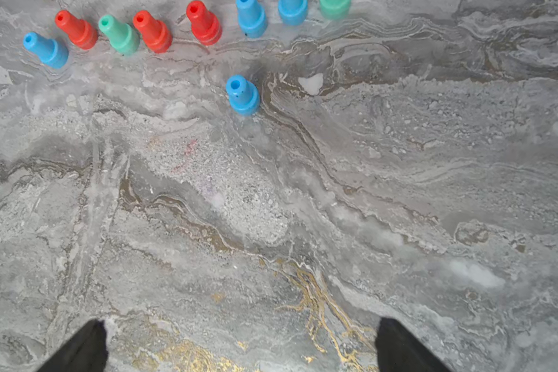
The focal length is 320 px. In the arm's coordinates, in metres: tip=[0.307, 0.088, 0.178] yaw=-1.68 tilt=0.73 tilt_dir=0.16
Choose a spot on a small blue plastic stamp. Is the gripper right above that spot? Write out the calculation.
Small blue plastic stamp: at (240, 89)
Spot straight below the gripper: (294, 276)
Error right in the picture ≈ -0.035 m
Error up in the picture ≈ 0.134 m
Picture right, in the arm's axes = (cos(yaw), sin(yaw)) = (cos(-1.68), sin(-1.68)) = (-0.109, -0.994)
Picture up, in the arm's axes = (-sin(yaw), cos(yaw)) = (0.994, -0.109)
Move = error right · picture right + error up · picture up = -0.035 · (-0.109, -0.994) + 0.134 · (0.994, -0.109) = (0.137, 0.020) m
Goal = tip + move = (0.307, 0.088) + (0.137, 0.020) = (0.444, 0.108) m
Distance to move = √(0.137² + 0.020²) = 0.138 m
Lined up (within 0.02 m)? 0.138 ≥ 0.02, so no
